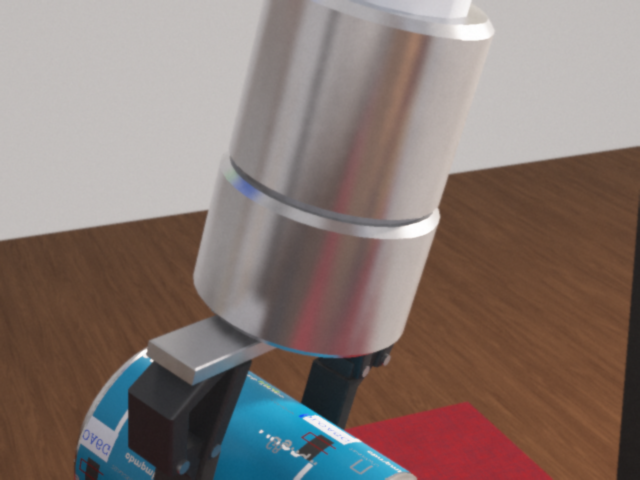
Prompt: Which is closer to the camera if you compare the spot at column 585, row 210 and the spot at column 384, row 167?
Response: The spot at column 384, row 167.

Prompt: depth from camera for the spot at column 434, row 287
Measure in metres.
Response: ~3.55 metres.

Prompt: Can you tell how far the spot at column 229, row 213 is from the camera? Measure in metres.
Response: ~0.35 metres.

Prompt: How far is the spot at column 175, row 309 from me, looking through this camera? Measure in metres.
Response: ~3.44 metres.

